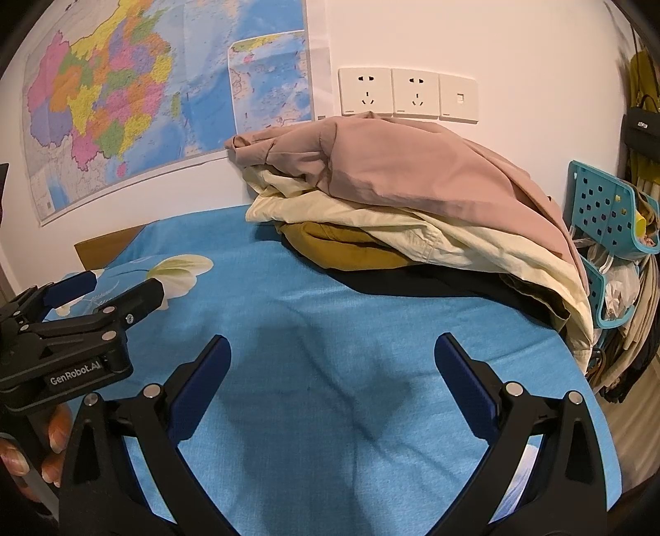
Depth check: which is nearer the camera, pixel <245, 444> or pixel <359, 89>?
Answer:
pixel <245, 444>
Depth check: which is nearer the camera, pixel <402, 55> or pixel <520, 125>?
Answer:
pixel <402, 55>
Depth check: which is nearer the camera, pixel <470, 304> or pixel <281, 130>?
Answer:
pixel <470, 304>
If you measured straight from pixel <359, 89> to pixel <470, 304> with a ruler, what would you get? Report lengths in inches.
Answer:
13.4 in
